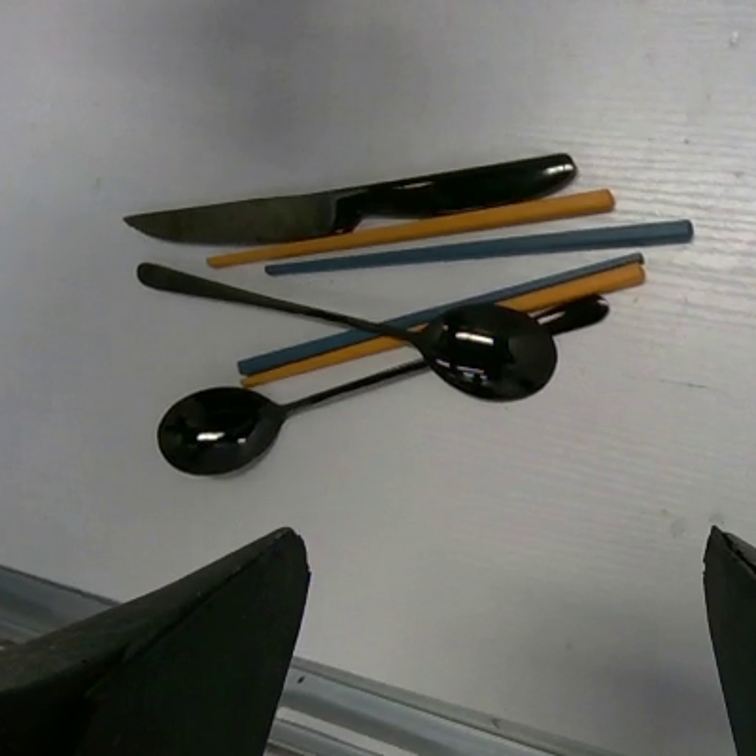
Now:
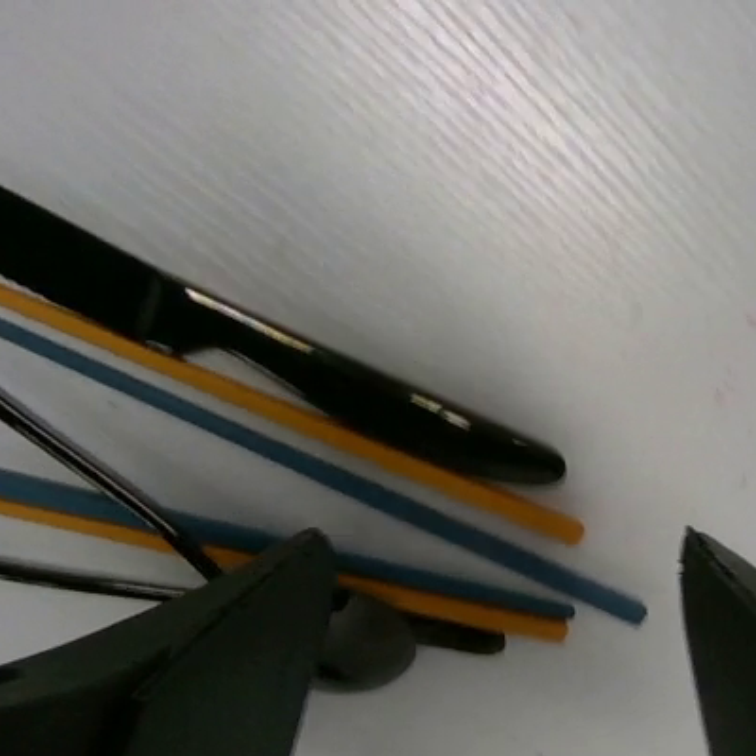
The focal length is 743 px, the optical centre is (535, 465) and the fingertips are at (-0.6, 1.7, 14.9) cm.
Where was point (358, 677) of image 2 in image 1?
[536, 378]
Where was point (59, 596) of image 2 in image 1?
[347, 398]
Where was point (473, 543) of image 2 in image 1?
[551, 244]
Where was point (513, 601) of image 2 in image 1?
[596, 268]
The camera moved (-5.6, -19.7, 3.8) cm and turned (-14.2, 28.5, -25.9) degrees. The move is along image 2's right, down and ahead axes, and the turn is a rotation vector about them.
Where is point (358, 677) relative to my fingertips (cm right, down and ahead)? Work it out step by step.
In image 1: (536, 378)
Lens distortion: small
With the camera's turn undone = (536, 378) rotated by (14.2, -28.5, 25.9) degrees = (229, 78)
Disparity in y = 78 − 677 = -599 px
Pixels from centre = 78 − 465 = -387 px
Depth = (focal length × move down − pixels from centre × move ahead) / disparity = (743 × (-19.7) − (-387) × 3.8) / (-599) = (-14637.1 − (-1470.6)) / (-599) = -13166.5 / (-599) = 22.0 cm
Right of the camera = (x − centre x) × depth / focal length = (358 − 535) × 22.0 / 743 = -5.2 cm
Down from the camera = (y − centre y) × depth / focal length = (677 − 465) × 22.0 / 743 = 6.3 cm
Offset = (right, down, depth) − fingertips = (-5.2, 6.3, 22.0) − (-0.6, 1.7, 14.9) = (-4.6, 4.6, 7.1) cm
Between the fingers? no
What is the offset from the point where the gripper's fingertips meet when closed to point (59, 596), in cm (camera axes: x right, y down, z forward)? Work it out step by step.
In image 1: (347, 398)
Lens distortion: small
With the camera's turn undone = (347, 398) rotated by (14.2, -28.5, 25.9) degrees = (-47, -60)
Disparity in y = -60 − 596 = -656 px
Pixels from centre = -60 − 465 = -525 px
Depth = (focal length × move down − pixels from centre × move ahead) / disparity = (743 × (-19.7) − (-525) × 3.8) / (-656) = (-14637.1 − (-1995)) / (-656) = -12642.1 / (-656) = 19.3 cm
Right of the camera ≈ -12.6 cm
Down from the camera ≈ 3.4 cm
Offset = (right, down, depth) − fingertips = (-12.6, 3.4, 19.3) − (-0.6, 1.7, 14.9) = (-12.0, 1.7, 4.4) cm
Between the fingers? no
